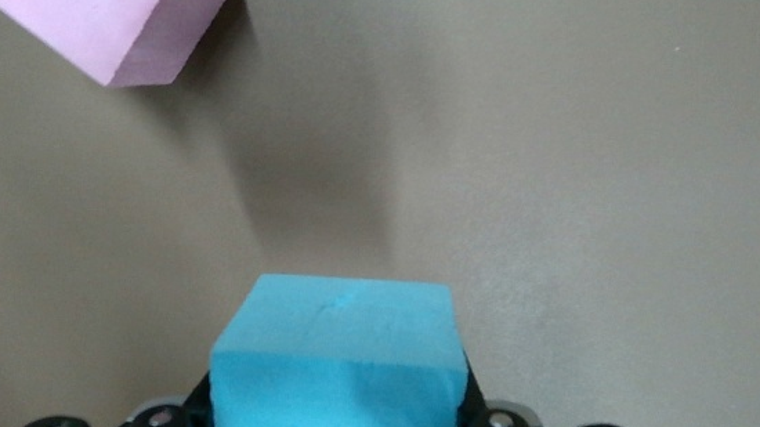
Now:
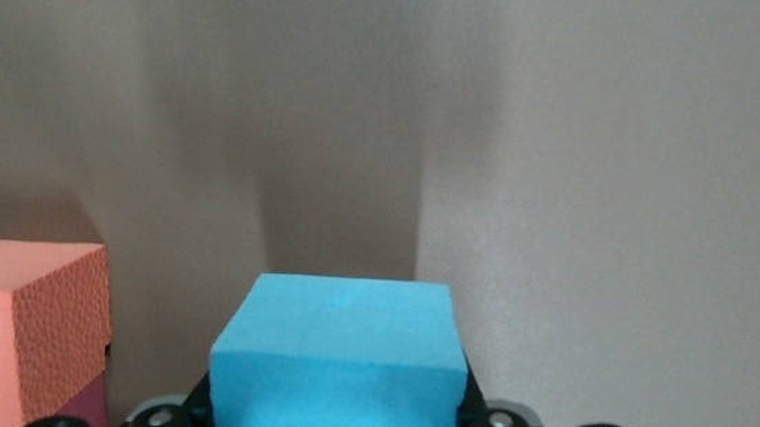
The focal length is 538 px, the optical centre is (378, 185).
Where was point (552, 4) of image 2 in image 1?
[357, 262]
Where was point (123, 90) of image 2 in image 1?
[65, 405]
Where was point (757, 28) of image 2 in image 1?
[524, 234]
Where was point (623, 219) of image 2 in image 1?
hidden
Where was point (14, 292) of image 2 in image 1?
out of view
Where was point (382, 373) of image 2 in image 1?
moved
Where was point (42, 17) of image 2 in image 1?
out of view
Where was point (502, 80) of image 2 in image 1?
hidden
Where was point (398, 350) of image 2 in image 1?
moved
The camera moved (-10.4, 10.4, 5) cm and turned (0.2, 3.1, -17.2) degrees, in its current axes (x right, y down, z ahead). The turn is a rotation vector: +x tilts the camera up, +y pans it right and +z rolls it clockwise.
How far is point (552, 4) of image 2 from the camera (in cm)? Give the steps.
Match in image 1: (357, 262)
Lens distortion: small
Without the rotation = (357, 262) rotated by (-0.2, -3.1, 17.2) degrees = (306, 250)
Parallax in x = 306 - 552 = -246 px
Pixels from centre = 306 - 378 = -72 px
Depth = (focal length * move right - pixels from centre * move ahead) / parallax = (538 * (-10.4) - (-72) * 5) / (-246) = (-5595.2 - (-360)) / (-246) = -5235.2 / (-246) = 21.3 cm
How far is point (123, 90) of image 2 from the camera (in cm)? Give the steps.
Match in image 1: (65, 405)
Lens distortion: small
Without the rotation = (65, 405) rotated by (-0.2, -3.1, 17.2) degrees = (-30, 305)
Parallax in y = 305 - 90 = 215 px
Pixels from centre = 305 - 185 = 120 px
Depth = (focal length * move down - pixels from centre * move ahead) / parallax = (538 * 10.4 - 120 * 5) / 215 = (5595.2 - 600) / 215 = 4995.2 / 215 = 23.2 cm
